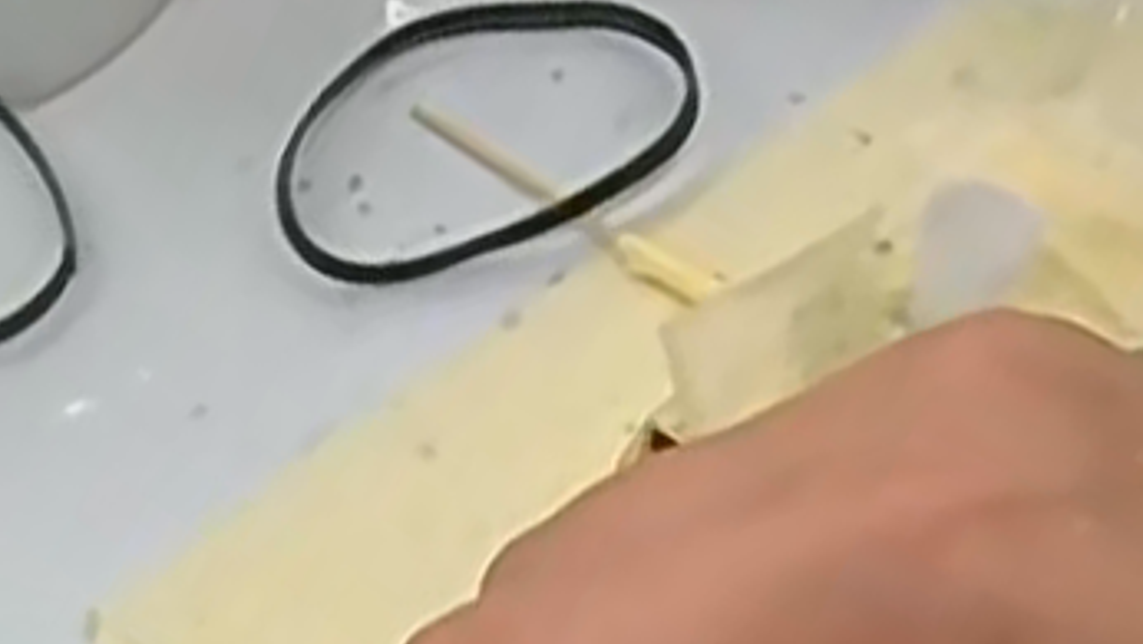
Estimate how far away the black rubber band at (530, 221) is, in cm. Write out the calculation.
Opposite edges: (273, 201), (690, 50)
Physical size ≈ 6.8 cm
Size in the image = sqrt((690 - 273)^2 + (201 - 50)^2) = 443 px
Focal length ≈ 2130 px
Depth = focal length * physical size / size in the image = 2130 * 6.8 / 443 = 32.7 cm
